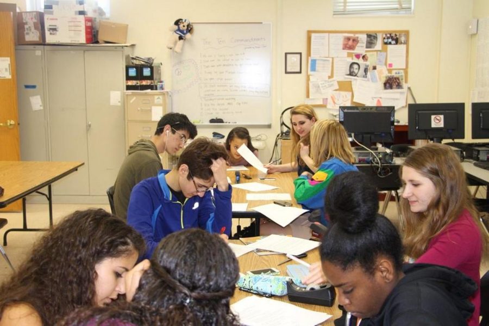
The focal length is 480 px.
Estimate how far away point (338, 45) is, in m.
6.08
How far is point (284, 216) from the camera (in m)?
2.90
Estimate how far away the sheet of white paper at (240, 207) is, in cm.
304.1
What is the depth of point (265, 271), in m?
1.93
